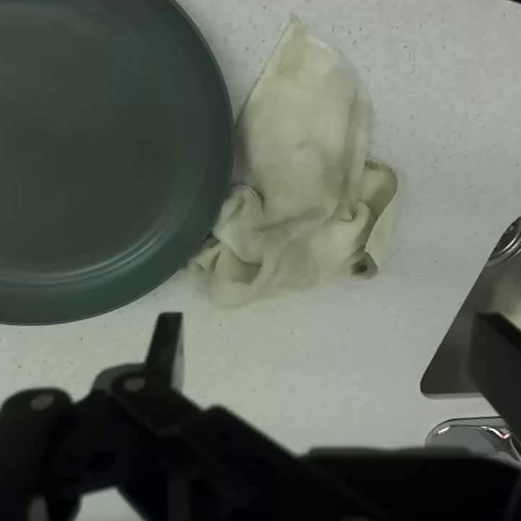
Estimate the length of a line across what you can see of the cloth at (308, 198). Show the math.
Actual size ≈ 17.6 cm
Endpoints: (276, 295), (352, 67)
Size in the image = √((352 − 276)² + (295 − 67)²) = 240 px
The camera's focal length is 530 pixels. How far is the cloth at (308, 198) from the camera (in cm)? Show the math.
Distance = focal length × actual size / size in the image = 530 × 17.6 / 240 = 38.9 cm
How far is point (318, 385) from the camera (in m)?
0.571
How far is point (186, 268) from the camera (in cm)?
43.5
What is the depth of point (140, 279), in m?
0.401
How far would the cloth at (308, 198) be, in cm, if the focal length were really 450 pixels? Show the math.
Distance = focal length × actual size / size in the image = 450 × 17.6 / 240 = 33.0 cm
